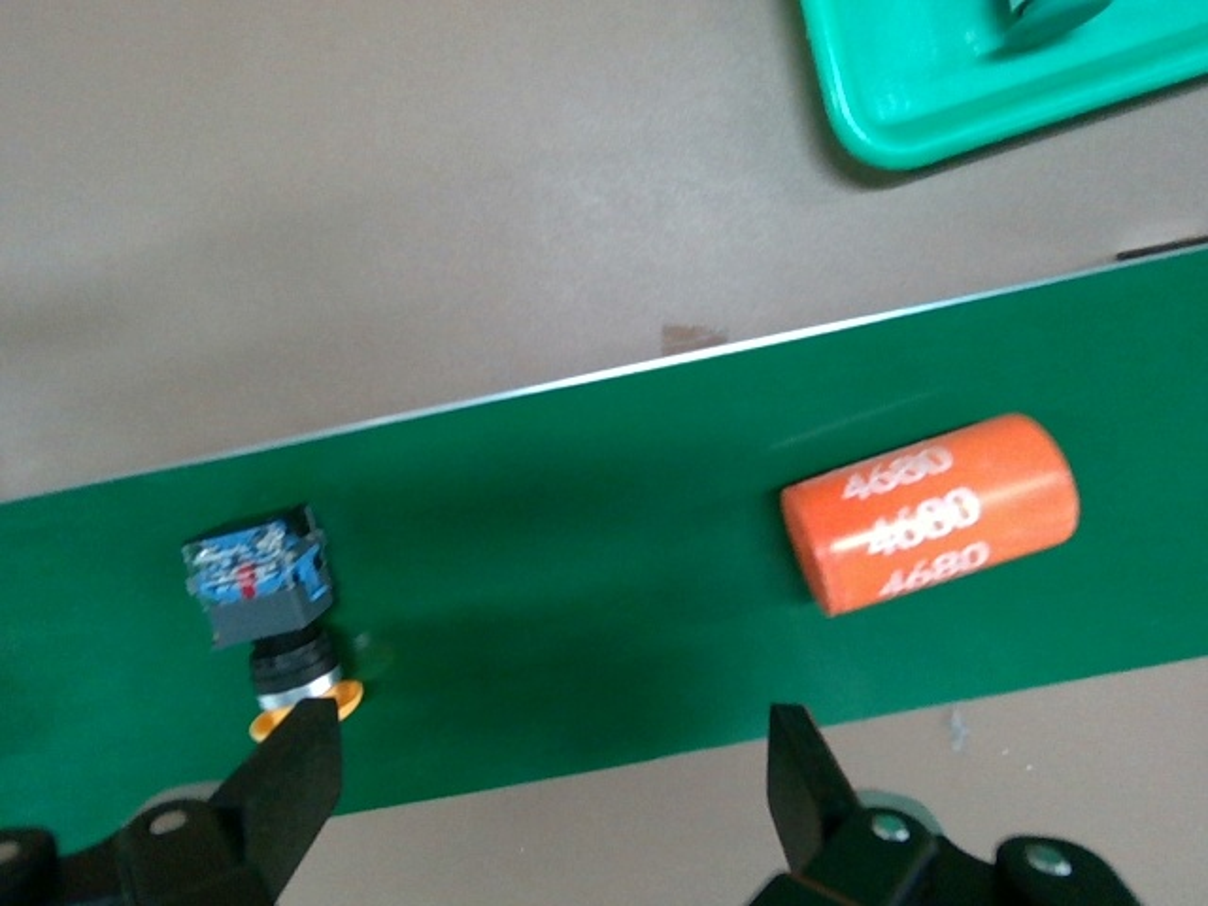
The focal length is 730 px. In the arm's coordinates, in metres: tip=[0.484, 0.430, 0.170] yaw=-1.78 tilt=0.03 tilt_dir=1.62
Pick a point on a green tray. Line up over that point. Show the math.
Green tray: pixel (920, 80)
Where the gripper would land: (586, 581)
Offset right in the image ≈ 0.140 m
Offset up in the image ≈ 0.196 m
Image right, in the arm's axes = (cos(yaw), sin(yaw)) = (cos(-1.78), sin(-1.78)) = (-0.208, -0.978)
Image up, in the arm's axes = (-sin(yaw), cos(yaw)) = (0.978, -0.208)
Move = offset right × image right + offset up × image up = 0.140 × (-0.208, -0.978) + 0.196 × (0.978, -0.208) = (0.163, -0.178) m
Goal = tip + move = (0.484, 0.430) + (0.163, -0.178) = (0.647, 0.252) m
Length of the move = √(0.163² + (-0.178)²) = 0.241 m
Already lined up (within 0.02 m)? 0.241 ≥ 0.02, so no
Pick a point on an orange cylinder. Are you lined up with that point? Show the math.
Orange cylinder: pixel (946, 508)
Where the gripper would land: (586, 581)
Offset right in the image ≈ 0.119 m
Offset up in the image ≈ 0.030 m
Image right, in the arm's axes = (cos(yaw), sin(yaw)) = (cos(-1.78), sin(-1.78)) = (-0.208, -0.978)
Image up, in the arm's axes = (-sin(yaw), cos(yaw)) = (0.978, -0.208)
Move = offset right × image right + offset up × image up = 0.119 × (-0.208, -0.978) + 0.030 × (0.978, -0.208) = (0.005, -0.123) m
Goal = tip + move = (0.484, 0.430) + (0.005, -0.123) = (0.489, 0.307) m
Length of the move = √(0.005² + (-0.123)²) = 0.123 m
Lined up (within 0.02 m)? 0.123 ≥ 0.02, so no
